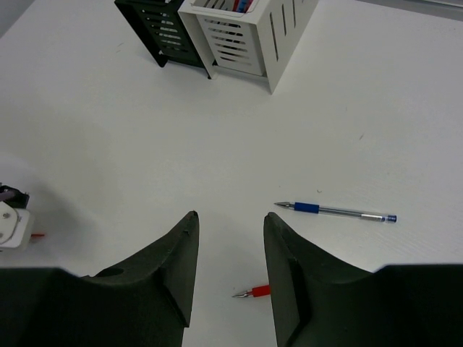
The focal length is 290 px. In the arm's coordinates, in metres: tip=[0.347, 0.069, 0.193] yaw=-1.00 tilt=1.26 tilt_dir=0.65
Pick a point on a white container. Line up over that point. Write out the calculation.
White container: at (246, 36)
Going straight down, the gripper lands at: (280, 261)
Error right in the image ≈ -0.009 m
Error up in the image ≈ 0.247 m
Image right, in the arm's axes = (cos(yaw), sin(yaw)) = (cos(-1.00), sin(-1.00)) = (0.540, -0.841)
Image up, in the arm's axes = (-sin(yaw), cos(yaw)) = (0.841, 0.540)
Move = error right × image right + error up × image up = -0.009 × (0.540, -0.841) + 0.247 × (0.841, 0.540) = (0.203, 0.141) m
Goal = tip + move = (0.347, 0.069) + (0.203, 0.141) = (0.550, 0.210) m
Distance to move = √(0.203² + 0.141²) = 0.247 m
Already lined up (within 0.02 m)? 0.247 ≥ 0.02, so no
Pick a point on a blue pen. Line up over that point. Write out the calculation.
Blue pen: at (336, 211)
Going straight down, the gripper lands at: (280, 261)
Error right in the image ≈ 0.071 m
Error up in the image ≈ 0.054 m
Image right, in the arm's axes = (cos(yaw), sin(yaw)) = (cos(-1.00), sin(-1.00)) = (0.540, -0.841)
Image up, in the arm's axes = (-sin(yaw), cos(yaw)) = (0.841, 0.540)
Move = error right × image right + error up × image up = 0.071 × (0.540, -0.841) + 0.054 × (0.841, 0.540) = (0.084, -0.031) m
Goal = tip + move = (0.347, 0.069) + (0.084, -0.031) = (0.431, 0.038) m
Distance to move = √(0.084² + (-0.031)²) = 0.090 m
Already lined up (within 0.02 m)? 0.090 ≥ 0.02, so no
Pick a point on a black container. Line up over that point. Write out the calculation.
Black container: at (155, 29)
Going straight down, the gripper lands at: (280, 261)
Error right in the image ≈ -0.146 m
Error up in the image ≈ 0.322 m
Image right, in the arm's axes = (cos(yaw), sin(yaw)) = (cos(-1.00), sin(-1.00)) = (0.540, -0.841)
Image up, in the arm's axes = (-sin(yaw), cos(yaw)) = (0.841, 0.540)
Move = error right × image right + error up × image up = -0.146 × (0.540, -0.841) + 0.322 × (0.841, 0.540) = (0.192, 0.297) m
Goal = tip + move = (0.347, 0.069) + (0.192, 0.297) = (0.539, 0.366) m
Distance to move = √(0.192² + 0.297²) = 0.354 m
Already lined up (within 0.02 m)? 0.354 ≥ 0.02, so no
